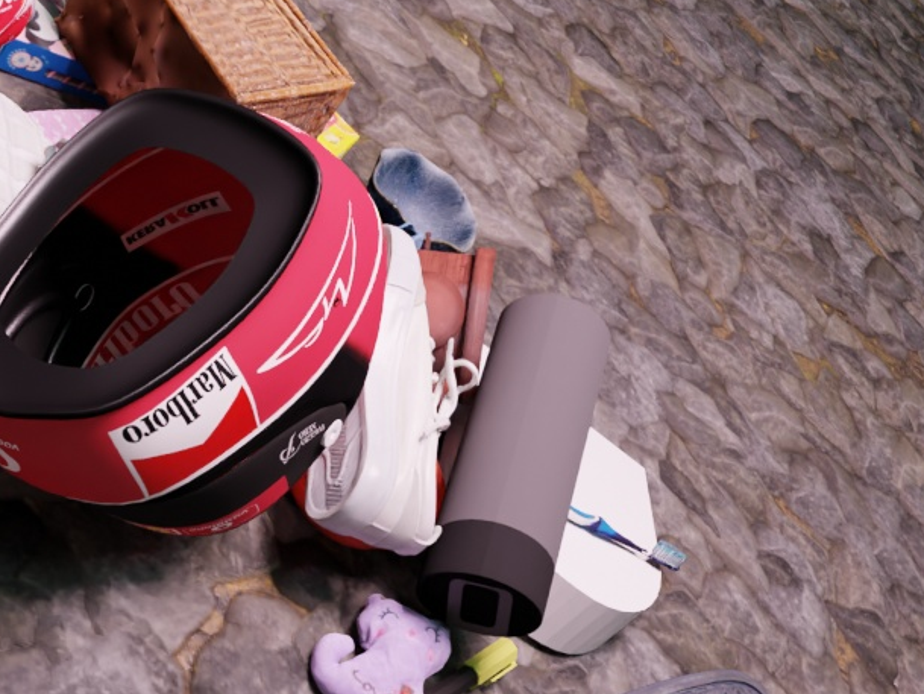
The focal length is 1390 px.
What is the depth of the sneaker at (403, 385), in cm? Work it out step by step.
Edges: (455, 256), (355, 547)
Actual size parallel to the image plane ≈ 20.4 cm
Size in pixels = √((455 − 355)² + (547 − 256)²) = 308 px
Distance from the camera = focal length × actual size / size in pixels = 1390 × 20.4 / 308 = 92.1 cm
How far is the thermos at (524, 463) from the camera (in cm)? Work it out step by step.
Edges: (563, 294), (470, 631)
Actual size parallel to the image plane ≈ 23.7 cm
Size in pixels = √((563 − 470)² + (631 − 294)²) = 350 px
Distance from the camera = focal length × actual size / size in pixels = 1390 × 23.7 / 350 = 94.1 cm
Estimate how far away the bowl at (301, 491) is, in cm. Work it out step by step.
Edges: (287, 497), (446, 483)
Actual size parallel to the image plane ≈ 10.8 cm
Size in pixels = √((446 − 287)² + (497 − 483)²) = 160 px
Distance from the camera = focal length × actual size / size in pixels = 1390 × 10.8 / 160 = 93.8 cm
